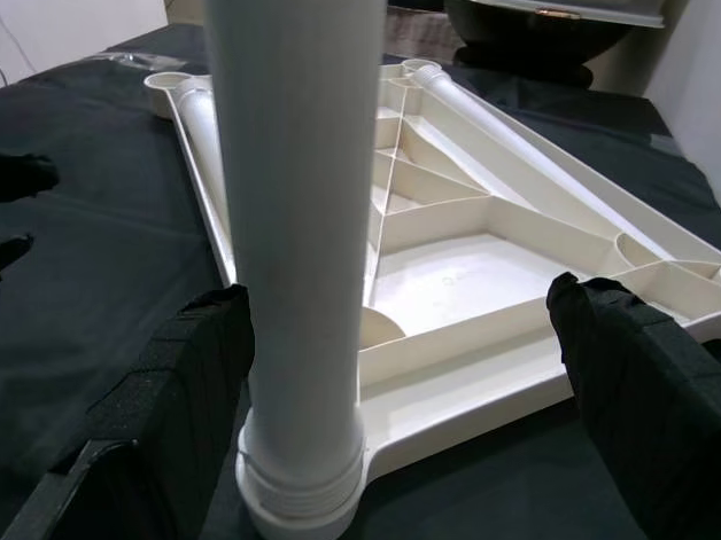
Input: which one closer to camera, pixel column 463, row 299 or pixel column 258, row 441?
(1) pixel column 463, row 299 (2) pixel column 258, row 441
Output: 2
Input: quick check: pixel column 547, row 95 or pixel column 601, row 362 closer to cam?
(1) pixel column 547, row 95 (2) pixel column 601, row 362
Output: 2
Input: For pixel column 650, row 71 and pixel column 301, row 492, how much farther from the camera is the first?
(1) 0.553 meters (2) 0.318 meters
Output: 1
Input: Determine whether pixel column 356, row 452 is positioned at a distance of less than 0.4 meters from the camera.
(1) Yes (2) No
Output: 1
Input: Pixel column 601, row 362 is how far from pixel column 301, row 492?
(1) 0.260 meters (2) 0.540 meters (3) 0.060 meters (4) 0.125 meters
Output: 4
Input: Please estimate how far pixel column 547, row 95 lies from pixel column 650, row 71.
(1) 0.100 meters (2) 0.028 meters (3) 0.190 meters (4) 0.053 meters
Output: 3
